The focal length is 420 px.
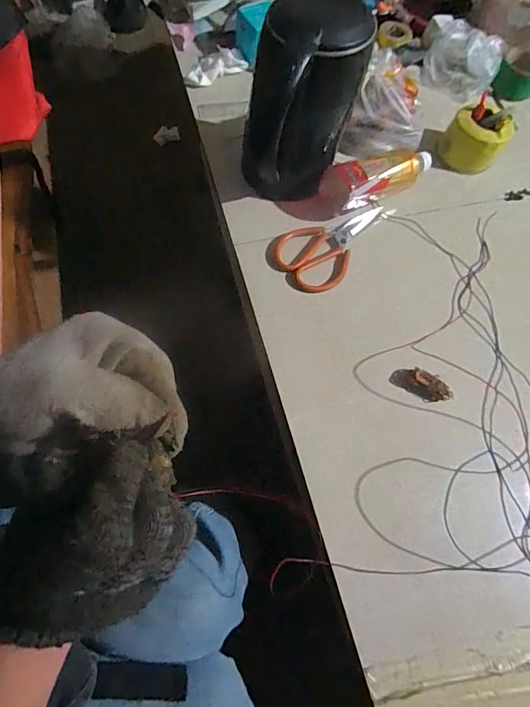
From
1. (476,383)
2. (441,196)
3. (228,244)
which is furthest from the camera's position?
(441,196)

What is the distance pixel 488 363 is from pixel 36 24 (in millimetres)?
1640

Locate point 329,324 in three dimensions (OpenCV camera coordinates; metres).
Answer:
(0.080, -0.042, 0.616)

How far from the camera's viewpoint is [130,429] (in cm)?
21.3

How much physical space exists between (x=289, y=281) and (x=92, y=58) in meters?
1.31

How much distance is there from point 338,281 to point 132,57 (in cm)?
130.9

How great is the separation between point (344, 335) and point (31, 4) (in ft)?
5.00

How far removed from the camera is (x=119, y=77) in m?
1.37

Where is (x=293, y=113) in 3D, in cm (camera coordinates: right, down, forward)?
(3.0, -32.1, 57.0)

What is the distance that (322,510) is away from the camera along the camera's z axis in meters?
0.52

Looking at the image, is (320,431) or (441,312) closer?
(320,431)

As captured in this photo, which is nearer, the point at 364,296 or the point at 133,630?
the point at 133,630

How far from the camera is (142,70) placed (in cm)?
138.2

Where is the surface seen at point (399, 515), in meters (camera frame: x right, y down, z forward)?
(0.144, 0.183, 0.522)

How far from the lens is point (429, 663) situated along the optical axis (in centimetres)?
47.0

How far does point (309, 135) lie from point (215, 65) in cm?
30.6

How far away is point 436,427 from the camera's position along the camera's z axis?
573 mm

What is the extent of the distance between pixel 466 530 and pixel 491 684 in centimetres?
13.9

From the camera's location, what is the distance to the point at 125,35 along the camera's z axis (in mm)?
1364

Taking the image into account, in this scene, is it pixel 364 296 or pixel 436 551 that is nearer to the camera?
pixel 436 551

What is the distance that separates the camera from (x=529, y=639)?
0.49 m

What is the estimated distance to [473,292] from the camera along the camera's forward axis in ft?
2.17

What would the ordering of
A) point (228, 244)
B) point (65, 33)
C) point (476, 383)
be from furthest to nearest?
point (65, 33)
point (228, 244)
point (476, 383)
